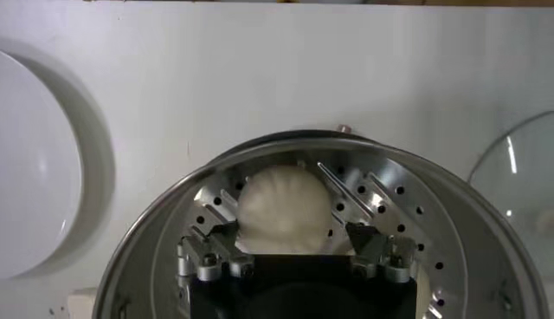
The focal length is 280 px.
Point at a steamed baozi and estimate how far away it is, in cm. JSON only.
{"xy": [285, 212], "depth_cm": 20.0}
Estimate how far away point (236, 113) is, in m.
0.38
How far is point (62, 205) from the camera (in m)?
0.39
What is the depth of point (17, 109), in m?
0.37
